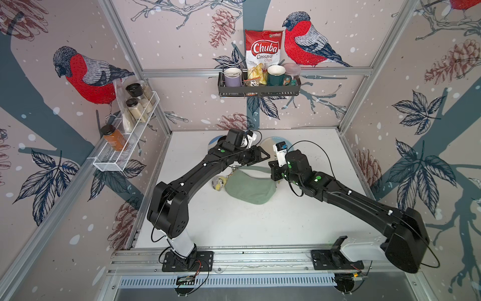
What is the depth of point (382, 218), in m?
0.44
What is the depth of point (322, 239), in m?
0.80
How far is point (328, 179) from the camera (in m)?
0.57
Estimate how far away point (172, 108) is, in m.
1.15
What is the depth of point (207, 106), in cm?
115.1
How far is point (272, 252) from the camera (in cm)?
77.7
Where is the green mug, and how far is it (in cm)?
(276, 75), 81.2 cm
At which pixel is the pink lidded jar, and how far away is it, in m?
(293, 70), 0.860 m
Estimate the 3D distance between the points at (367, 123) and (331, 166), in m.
0.58
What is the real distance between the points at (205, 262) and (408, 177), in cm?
92.1
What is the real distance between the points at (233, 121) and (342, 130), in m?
0.75
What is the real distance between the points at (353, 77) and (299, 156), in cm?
72.0
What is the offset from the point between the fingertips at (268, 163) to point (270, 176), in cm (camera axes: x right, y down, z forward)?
-0.1, 4.2, -7.9
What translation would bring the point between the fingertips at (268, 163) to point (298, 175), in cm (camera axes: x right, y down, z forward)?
7.3, 1.8, -20.9
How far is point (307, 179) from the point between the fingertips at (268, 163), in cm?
22.4
